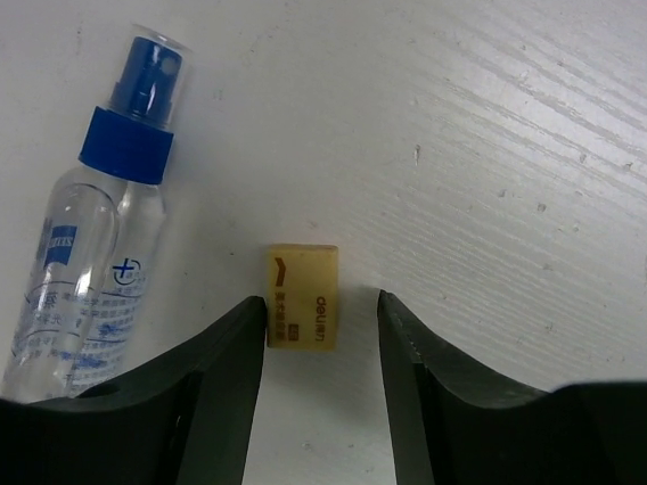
please estimate depth for the blue cap at column 127, row 146
In inches, please.

5.2 in.

In this picture, how far from the camera is the spot at pixel column 595, row 353 (inches)?

5.8 in.

Along the viewing direction, how far away is the small yellow eraser at column 302, row 296 (inches)?

5.5 in.

